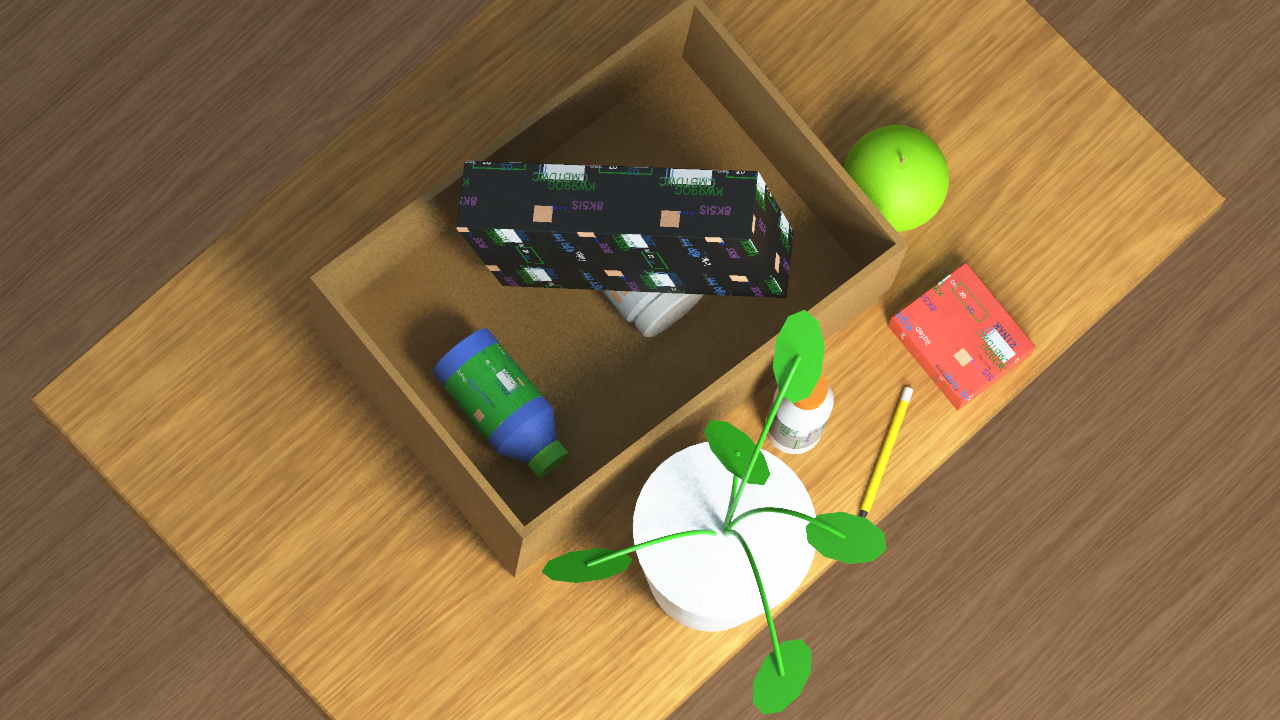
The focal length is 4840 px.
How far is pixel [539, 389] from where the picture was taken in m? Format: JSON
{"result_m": 3.79}
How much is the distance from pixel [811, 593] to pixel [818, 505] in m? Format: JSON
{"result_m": 0.96}
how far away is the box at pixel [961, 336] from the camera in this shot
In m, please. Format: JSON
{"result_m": 3.80}
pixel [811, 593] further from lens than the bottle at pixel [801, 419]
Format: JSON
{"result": true}
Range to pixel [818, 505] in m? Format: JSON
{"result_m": 3.78}
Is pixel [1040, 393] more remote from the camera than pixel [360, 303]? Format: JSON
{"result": true}
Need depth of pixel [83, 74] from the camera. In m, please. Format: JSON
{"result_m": 4.82}
